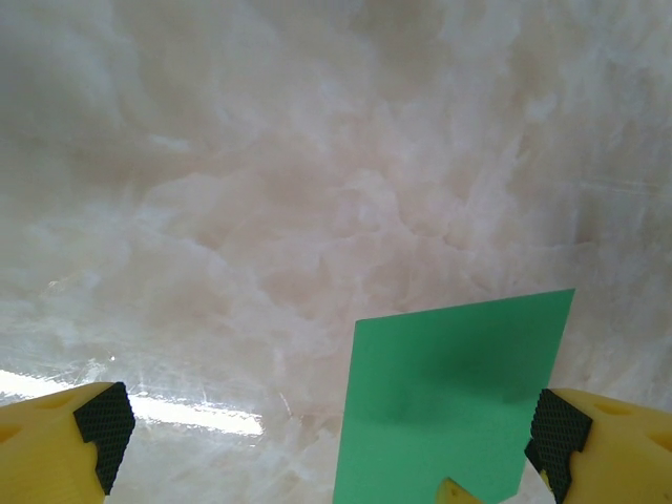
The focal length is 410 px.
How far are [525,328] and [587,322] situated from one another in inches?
3.11

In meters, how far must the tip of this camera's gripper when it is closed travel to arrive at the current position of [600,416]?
0.053

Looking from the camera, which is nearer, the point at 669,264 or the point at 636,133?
the point at 636,133

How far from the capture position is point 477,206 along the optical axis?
227mm

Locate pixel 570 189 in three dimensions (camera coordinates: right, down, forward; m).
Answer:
(0.155, -0.042, 0.263)

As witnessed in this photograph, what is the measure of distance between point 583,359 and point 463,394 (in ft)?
0.453

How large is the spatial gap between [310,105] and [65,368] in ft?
0.446

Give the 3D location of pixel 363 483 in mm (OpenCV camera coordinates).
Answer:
(21, 139, 251)

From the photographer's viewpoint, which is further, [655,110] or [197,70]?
[655,110]

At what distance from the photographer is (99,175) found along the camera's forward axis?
0.451 ft

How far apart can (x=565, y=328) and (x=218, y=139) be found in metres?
0.288

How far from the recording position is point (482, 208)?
0.229m

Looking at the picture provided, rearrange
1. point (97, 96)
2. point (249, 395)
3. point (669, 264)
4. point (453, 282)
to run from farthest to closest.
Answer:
point (669, 264), point (453, 282), point (249, 395), point (97, 96)

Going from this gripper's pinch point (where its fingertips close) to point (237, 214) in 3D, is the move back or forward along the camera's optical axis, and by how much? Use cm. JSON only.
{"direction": "forward", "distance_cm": 7.1}

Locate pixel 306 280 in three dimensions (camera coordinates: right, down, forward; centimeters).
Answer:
(-1.0, 1.2, 18.9)

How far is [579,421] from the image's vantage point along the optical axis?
79 mm

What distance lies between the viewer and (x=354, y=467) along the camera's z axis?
0.242 metres

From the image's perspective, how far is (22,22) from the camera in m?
0.117

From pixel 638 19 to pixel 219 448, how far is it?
0.336 metres

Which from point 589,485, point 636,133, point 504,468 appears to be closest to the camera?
point 589,485

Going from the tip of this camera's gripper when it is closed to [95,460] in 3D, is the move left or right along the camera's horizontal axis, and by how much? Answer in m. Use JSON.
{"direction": "left", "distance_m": 0.048}

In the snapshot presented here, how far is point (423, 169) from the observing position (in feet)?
0.662

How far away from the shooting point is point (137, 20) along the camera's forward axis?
130 millimetres

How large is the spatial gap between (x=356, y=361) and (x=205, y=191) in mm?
118

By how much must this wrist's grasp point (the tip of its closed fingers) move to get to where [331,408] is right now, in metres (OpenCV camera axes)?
(0.000, 0.047, 0.126)

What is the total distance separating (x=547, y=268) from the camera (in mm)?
276

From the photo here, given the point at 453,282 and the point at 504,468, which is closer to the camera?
the point at 453,282
